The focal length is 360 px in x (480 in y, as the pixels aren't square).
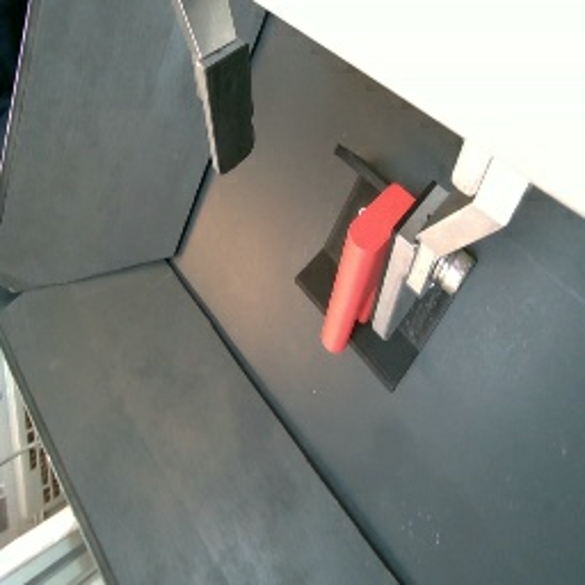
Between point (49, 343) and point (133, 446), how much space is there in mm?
159

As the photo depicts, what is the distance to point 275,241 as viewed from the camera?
40.1 cm

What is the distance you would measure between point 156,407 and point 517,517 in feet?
1.20

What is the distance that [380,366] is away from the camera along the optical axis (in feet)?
1.03

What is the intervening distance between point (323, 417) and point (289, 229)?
0.16 meters

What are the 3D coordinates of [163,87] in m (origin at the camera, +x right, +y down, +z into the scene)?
(-0.138, -0.173, 0.399)

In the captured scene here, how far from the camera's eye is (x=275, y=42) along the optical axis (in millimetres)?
384

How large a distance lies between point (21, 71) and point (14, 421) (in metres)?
0.41

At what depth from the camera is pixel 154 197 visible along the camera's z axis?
0.44 metres

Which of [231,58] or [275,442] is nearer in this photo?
[231,58]

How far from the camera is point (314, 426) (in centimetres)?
39.1

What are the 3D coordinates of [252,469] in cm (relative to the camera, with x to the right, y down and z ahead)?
(-3.6, 14.3, 38.3)

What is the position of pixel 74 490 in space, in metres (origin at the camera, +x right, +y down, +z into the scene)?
(-0.229, 0.161, 0.382)

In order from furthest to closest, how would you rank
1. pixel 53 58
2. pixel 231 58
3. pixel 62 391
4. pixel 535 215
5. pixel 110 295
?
pixel 110 295
pixel 62 391
pixel 53 58
pixel 535 215
pixel 231 58

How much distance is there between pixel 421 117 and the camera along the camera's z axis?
31.5 cm

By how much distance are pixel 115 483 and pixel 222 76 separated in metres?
0.36

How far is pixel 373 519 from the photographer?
36.2 centimetres

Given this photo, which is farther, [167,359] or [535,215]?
[167,359]

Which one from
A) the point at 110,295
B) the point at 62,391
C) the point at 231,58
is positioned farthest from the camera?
the point at 110,295

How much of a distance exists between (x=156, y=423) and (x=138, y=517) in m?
0.07

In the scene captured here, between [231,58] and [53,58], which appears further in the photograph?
[53,58]

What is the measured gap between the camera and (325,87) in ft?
1.18

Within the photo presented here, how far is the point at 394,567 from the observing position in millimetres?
353
